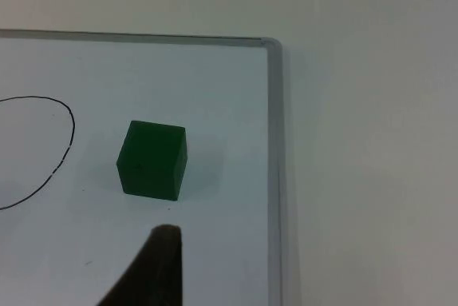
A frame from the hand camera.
Do you know how wide the green cube is? Use millimeters. Roughly is fine. Just the number.
Answer:
62
Estimate depth: the circle. Use millimeters. Roughly is fine. Just the number.
Answer:
474
At what distance from the camera does the green cube appear? Use millimeters. Roughly is fine. Just the number.
Answer:
399
Tell me how far it is between the green cube at (152, 159) and the circle at (10, 153). Use millimeters. Roughly is fine. Just the number.
Answer:
163
